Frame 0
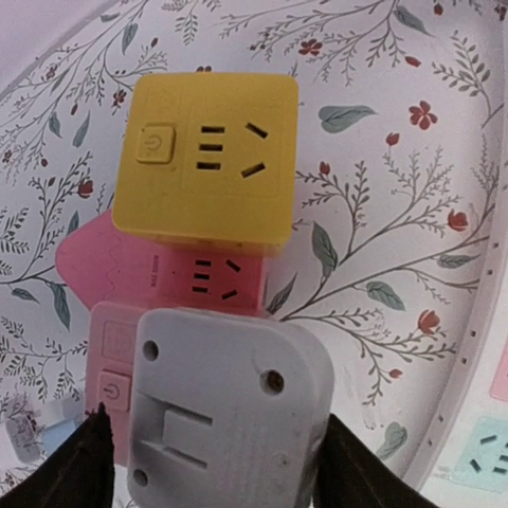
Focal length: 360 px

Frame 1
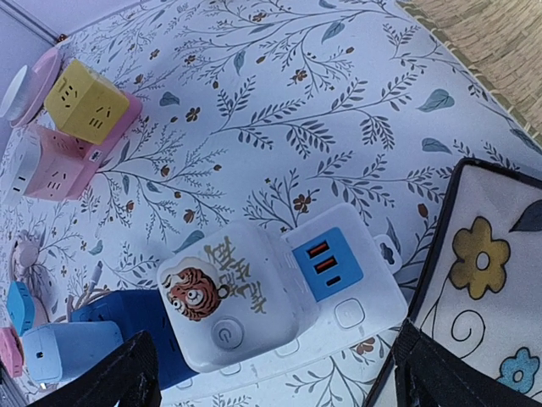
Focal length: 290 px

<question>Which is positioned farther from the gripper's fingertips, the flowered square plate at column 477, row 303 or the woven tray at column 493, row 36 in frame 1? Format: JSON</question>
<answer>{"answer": "woven tray"}</answer>
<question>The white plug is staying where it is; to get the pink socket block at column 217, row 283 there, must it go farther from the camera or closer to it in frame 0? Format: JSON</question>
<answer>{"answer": "closer"}</answer>
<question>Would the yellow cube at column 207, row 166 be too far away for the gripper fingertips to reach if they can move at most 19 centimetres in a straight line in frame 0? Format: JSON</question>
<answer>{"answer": false}</answer>
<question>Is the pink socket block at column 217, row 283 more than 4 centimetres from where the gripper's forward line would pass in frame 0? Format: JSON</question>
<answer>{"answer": false}</answer>
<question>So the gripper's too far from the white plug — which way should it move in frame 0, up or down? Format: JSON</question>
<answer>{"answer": "up"}</answer>
